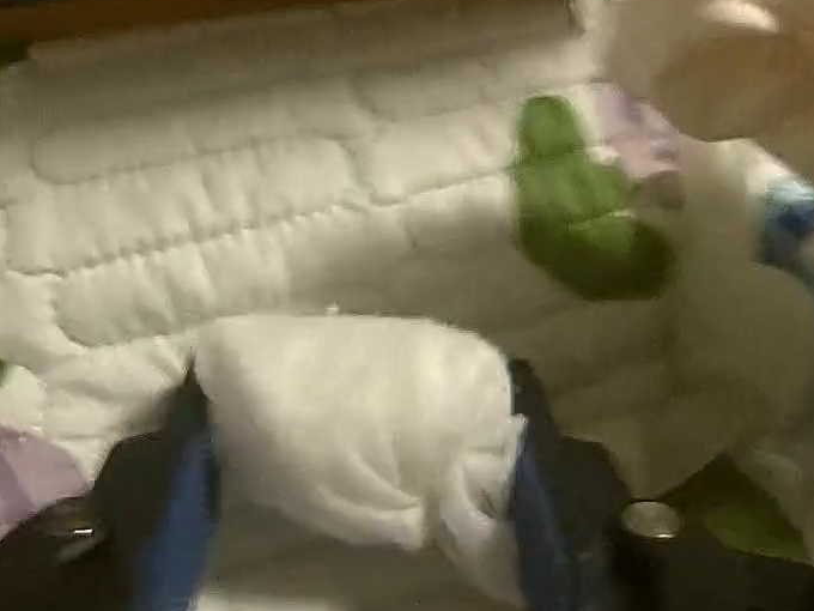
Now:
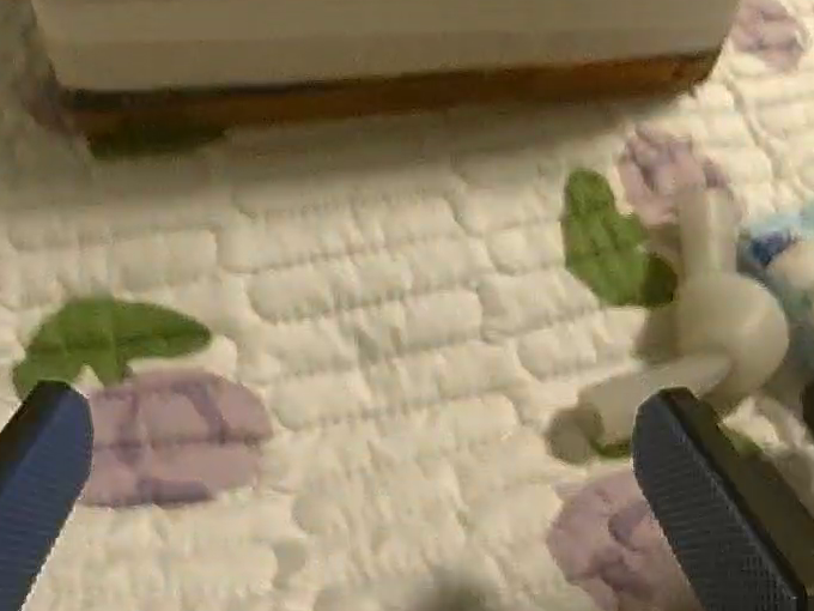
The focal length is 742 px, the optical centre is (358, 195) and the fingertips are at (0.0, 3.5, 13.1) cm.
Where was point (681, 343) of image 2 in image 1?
[679, 356]
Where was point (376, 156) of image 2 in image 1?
[241, 78]
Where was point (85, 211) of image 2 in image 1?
out of view
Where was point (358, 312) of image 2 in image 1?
[210, 327]
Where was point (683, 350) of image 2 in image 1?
[682, 366]
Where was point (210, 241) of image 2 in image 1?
out of view
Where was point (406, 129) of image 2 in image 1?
[286, 36]
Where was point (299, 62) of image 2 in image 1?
out of view
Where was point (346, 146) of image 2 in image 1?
[198, 65]
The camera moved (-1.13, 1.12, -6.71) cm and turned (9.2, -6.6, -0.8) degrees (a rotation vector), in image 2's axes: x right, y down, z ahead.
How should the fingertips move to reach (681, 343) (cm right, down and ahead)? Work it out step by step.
In image 1: (679, 356)
Lens distortion: noticeable, but triangulation still works here
Without the rotation = (679, 356) rotated by (-9.2, 6.6, 0.8) degrees = (803, 507)
Parallax in y = 507 - 343 = 164 px
Pixels from centre = 507 - 195 = 312 px
Depth = (focal length · move down - pixels from centre · move ahead) / parallax = (742 · 1.12 - 312 · (-6.71)) / 164 = (831.04 - (-2093.52)) / 164 = 2924.56 / 164 = 17.8 cm
Right of the camera ≈ 8.5 cm
Down from the camera ≈ 3.9 cm
From the fingertips = (right, down, depth) - fingertips = (8.5, 3.9, 17.8) - (0.0, 3.5, 13.1) = (8.5, 0.4, 4.7) cm
Would closing now pinch that exact spot? no
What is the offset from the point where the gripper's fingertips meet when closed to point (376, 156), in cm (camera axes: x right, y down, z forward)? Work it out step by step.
In image 1: (241, 78)
Lens distortion: small
Without the rotation = (241, 78) rotated by (-9.2, 6.6, 0.8) degrees = (329, 198)
Parallax in x = 329 - 376 = -47 px
Pixels from centre = 329 - 358 = -29 px
Depth = (focal length · move right - pixels from centre · move ahead) / parallax = (742 · (-1.13) - (-29) · (-6.71)) / (-47) = (-838.46 - 194.59) / (-47) = -1033.05 / (-47) = 22.0 cm
Right of the camera = (x - centre x) · depth / focal length = (376 - 358) · 22.0 / 742 = 0.5 cm
Down from the camera = (y - centre y) · depth / focal length = (156 - 195) · 22.0 / 742 = -1.2 cm
From the fingertips = (right, down, depth) - fingertips = (0.5, -1.2, 22.0) - (0.0, 3.5, 13.1) = (0.5, -4.7, 8.9) cm
Would closing now pinch that exact spot? no
